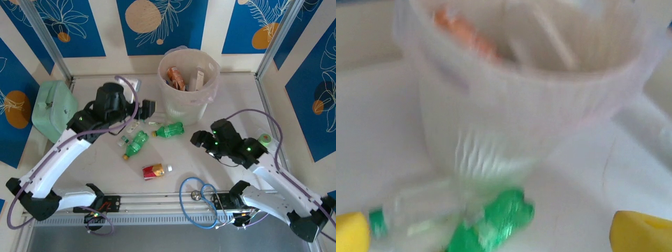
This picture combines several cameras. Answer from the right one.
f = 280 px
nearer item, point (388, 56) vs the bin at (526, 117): The bin at (526, 117).
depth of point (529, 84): 218 millimetres.
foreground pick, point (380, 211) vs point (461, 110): Point (461, 110).
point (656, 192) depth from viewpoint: 551 millimetres.
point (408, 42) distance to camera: 267 millimetres.
